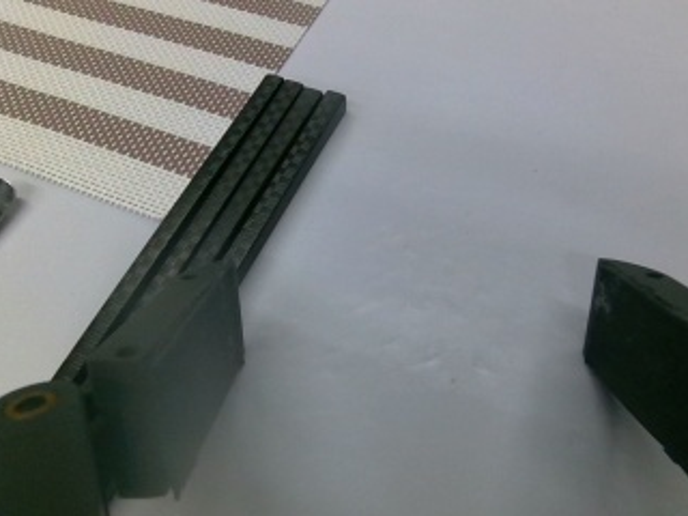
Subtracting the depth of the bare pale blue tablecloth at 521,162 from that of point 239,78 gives 2.1cm.
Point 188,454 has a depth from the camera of 7.1cm.
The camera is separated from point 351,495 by 8.9cm.
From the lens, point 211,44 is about 15.3cm away.
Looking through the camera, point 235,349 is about 9.6cm away.
